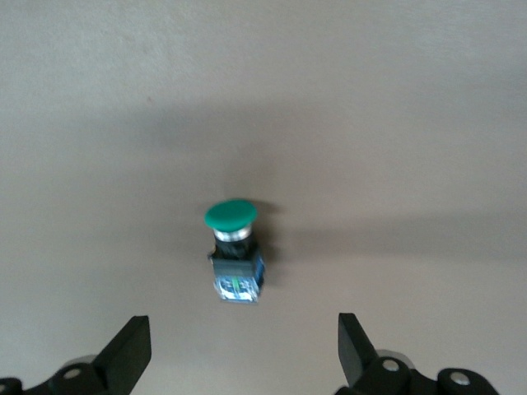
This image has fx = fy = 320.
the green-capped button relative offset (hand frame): 0.6 in to the left, then 1.8 in up, then 2.8 in forward.
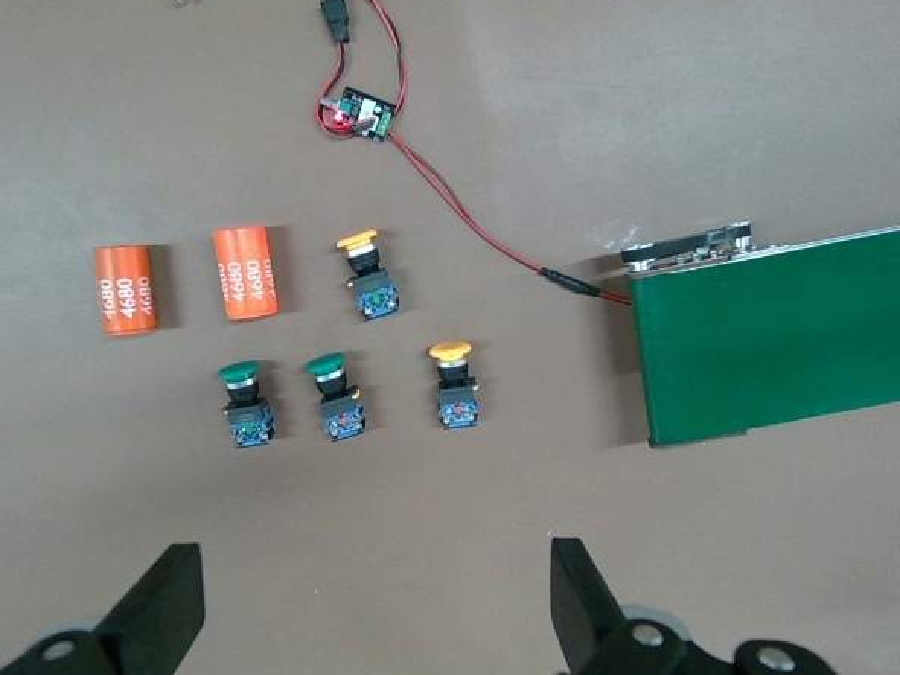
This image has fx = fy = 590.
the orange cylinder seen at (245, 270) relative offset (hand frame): 5.6 in to the left, then 3.3 in up, then 14.5 in forward.
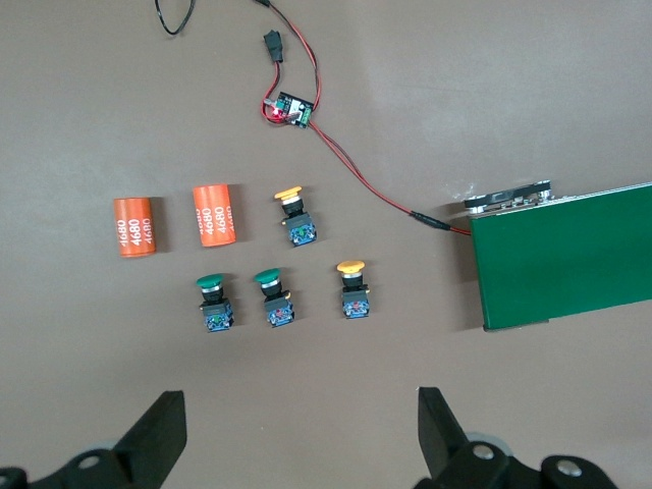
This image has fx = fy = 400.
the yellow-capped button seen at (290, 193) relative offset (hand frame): 1.7 in to the left, then 4.1 in up, then 14.9 in forward.
